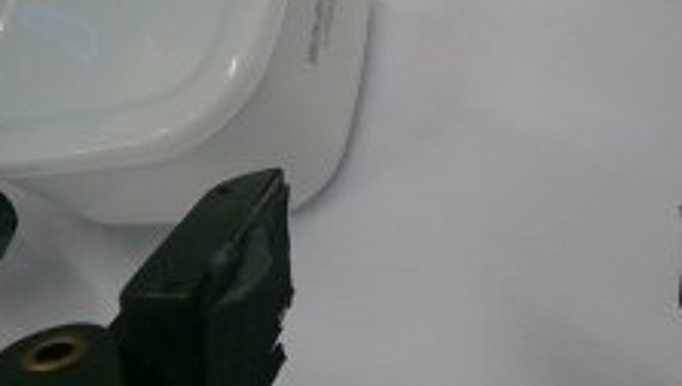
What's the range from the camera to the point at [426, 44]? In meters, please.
0.231 m
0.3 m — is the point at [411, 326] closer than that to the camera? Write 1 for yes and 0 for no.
1
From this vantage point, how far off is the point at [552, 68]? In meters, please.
0.203 m
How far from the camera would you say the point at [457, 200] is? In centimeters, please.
20.1 cm
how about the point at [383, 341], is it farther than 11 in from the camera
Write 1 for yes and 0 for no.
0
